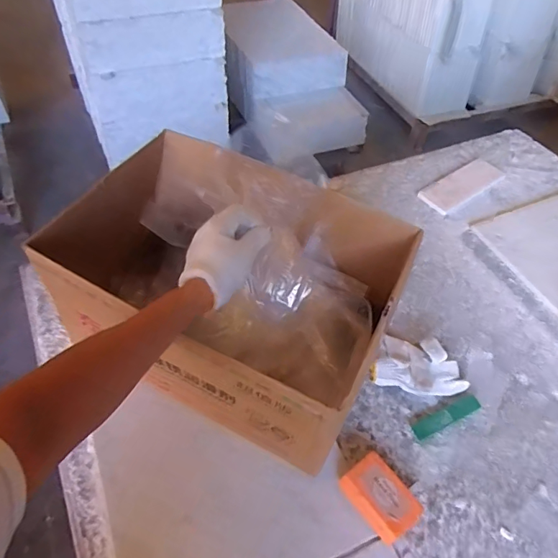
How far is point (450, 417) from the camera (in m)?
0.679
